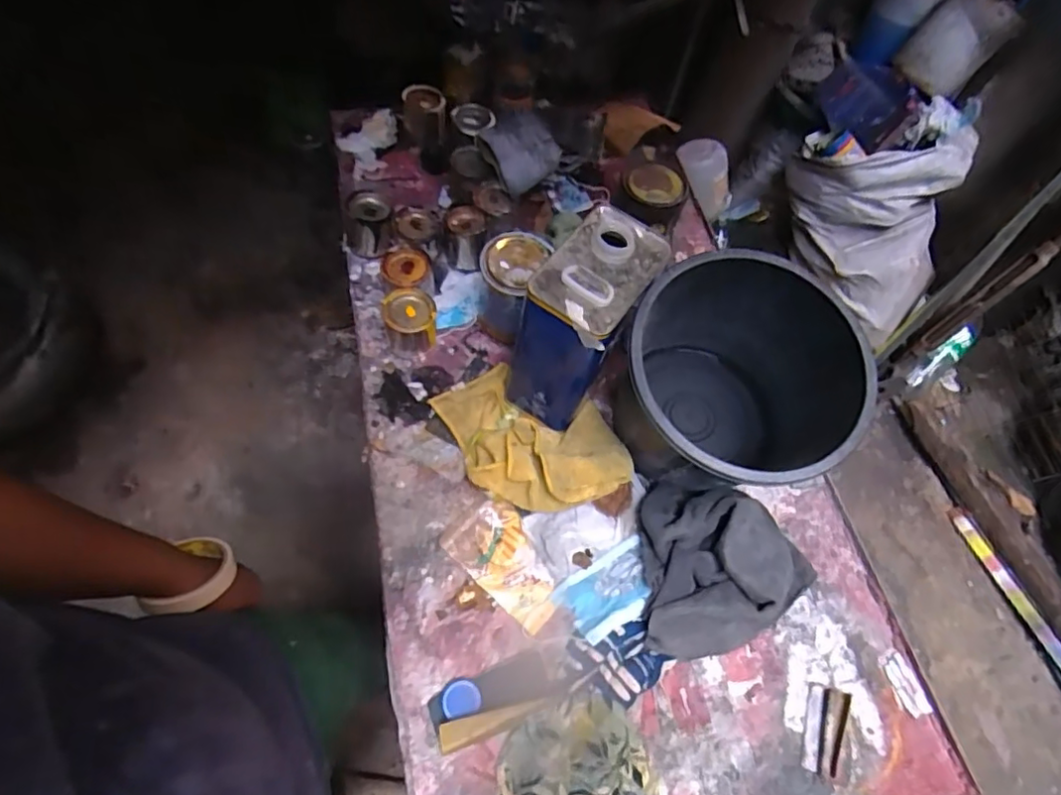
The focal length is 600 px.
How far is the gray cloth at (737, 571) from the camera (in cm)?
73.0
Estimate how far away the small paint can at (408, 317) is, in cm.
84.8
